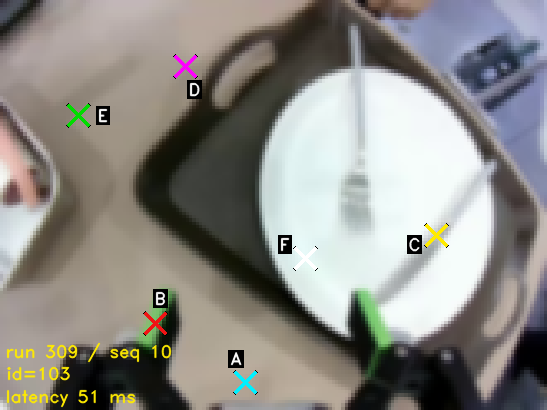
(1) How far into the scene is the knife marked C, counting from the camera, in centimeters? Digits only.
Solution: 27.2
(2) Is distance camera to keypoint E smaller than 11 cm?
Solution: No
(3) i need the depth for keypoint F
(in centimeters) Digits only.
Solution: 24.6
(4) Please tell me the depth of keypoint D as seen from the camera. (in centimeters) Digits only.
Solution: 25.3
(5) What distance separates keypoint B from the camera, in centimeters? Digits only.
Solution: 10.3
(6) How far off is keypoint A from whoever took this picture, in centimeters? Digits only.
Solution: 23.2
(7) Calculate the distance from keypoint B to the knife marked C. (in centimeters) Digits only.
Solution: 26.3
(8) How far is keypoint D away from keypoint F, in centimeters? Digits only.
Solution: 19.9
